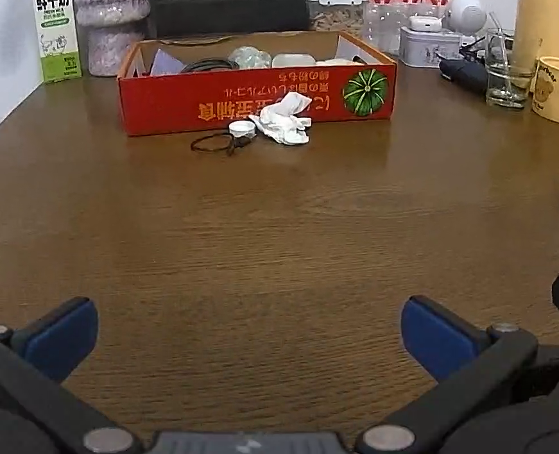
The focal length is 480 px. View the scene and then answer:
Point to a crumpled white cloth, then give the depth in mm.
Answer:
(283,120), 518 mm

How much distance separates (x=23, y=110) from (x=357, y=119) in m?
0.49

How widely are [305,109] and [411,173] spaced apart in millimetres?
160

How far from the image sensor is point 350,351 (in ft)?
0.89

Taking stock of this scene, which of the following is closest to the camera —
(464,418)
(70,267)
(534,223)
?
(464,418)

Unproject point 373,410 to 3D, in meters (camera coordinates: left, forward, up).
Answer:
(-0.050, 0.234, -0.096)

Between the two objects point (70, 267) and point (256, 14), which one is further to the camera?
point (256, 14)

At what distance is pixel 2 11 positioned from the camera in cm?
76.4

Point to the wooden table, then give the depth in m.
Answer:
(255,215), 0.393 m

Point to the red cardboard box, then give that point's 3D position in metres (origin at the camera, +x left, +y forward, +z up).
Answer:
[258,90], at (0.023, 0.524, 0.153)

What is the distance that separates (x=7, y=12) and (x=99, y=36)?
25.1cm

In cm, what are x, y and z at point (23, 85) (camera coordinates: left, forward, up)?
(52.6, 85.2, 28.3)

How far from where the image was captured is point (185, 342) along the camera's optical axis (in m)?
0.28

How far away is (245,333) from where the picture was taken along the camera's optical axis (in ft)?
0.93

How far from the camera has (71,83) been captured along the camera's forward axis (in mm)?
746

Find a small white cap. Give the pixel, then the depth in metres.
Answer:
(240, 129), 0.518 metres

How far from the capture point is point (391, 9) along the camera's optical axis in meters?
0.82

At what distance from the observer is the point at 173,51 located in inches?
27.18

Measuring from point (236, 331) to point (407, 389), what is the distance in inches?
4.20

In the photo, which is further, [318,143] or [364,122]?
[364,122]

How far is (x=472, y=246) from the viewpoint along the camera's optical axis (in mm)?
353
